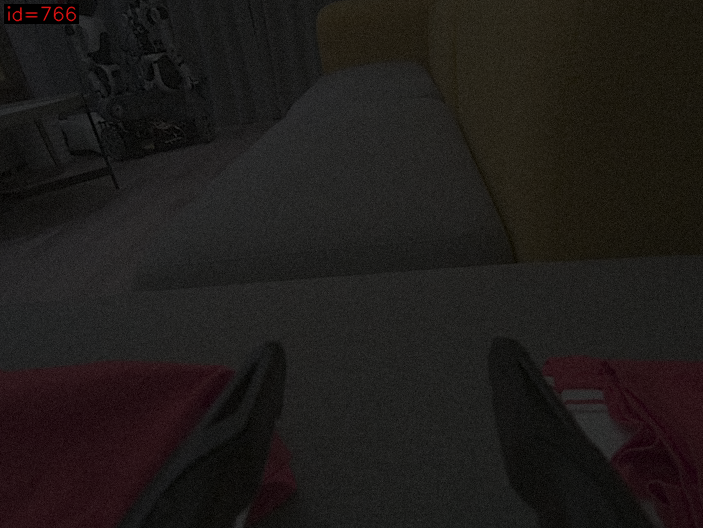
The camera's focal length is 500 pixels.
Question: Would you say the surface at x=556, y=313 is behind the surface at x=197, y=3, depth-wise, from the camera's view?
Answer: No.

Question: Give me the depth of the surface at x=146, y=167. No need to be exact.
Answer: Approx. 3.1 m.

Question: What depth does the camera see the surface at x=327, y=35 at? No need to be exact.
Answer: Approx. 3.0 m.

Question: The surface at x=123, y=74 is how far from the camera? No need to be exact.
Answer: Approx. 3.7 m.

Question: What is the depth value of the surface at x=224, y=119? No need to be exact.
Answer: Approx. 4.0 m.

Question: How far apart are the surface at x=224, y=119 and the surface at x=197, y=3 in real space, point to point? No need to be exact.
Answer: Approx. 0.8 m.

